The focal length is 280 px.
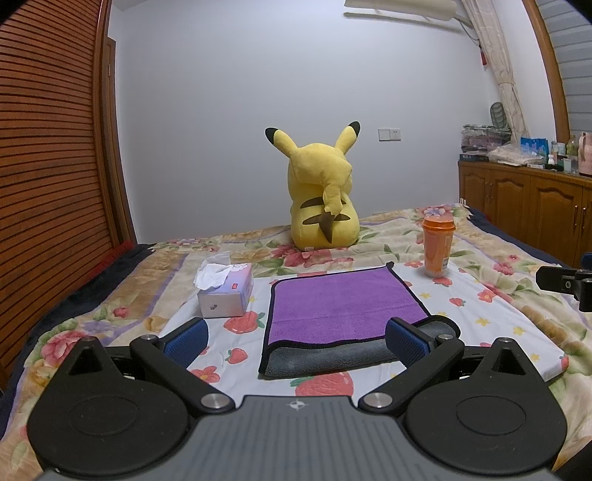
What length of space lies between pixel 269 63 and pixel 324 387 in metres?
1.865

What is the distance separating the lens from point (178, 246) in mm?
988

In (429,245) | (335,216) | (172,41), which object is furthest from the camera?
(172,41)

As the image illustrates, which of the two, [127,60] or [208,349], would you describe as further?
[127,60]

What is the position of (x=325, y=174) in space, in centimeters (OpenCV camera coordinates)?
(7.5, -24.1, 78.8)

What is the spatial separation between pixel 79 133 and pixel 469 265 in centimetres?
124.1

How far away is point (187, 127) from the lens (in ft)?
5.217

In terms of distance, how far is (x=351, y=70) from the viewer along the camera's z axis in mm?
1529

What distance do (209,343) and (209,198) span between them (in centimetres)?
151.1

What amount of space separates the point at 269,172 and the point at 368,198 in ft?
2.282

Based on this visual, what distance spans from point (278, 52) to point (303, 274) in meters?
1.611

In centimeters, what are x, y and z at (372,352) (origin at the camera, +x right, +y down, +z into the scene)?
(10.0, 13.2, 35.3)

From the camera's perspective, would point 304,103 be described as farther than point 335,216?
Yes

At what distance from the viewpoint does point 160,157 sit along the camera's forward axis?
5.375ft

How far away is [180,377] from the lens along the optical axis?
0.225ft

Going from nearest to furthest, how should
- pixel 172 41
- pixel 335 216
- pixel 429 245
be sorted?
1. pixel 429 245
2. pixel 335 216
3. pixel 172 41

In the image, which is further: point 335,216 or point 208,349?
point 335,216

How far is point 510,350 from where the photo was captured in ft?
0.236

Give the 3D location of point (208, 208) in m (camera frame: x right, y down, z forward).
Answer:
(-0.623, -0.326, 1.788)

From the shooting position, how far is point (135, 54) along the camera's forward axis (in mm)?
1342

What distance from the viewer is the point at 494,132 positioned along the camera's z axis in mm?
1376

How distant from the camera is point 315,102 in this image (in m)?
1.601

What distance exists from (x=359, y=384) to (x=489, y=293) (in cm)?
35.8
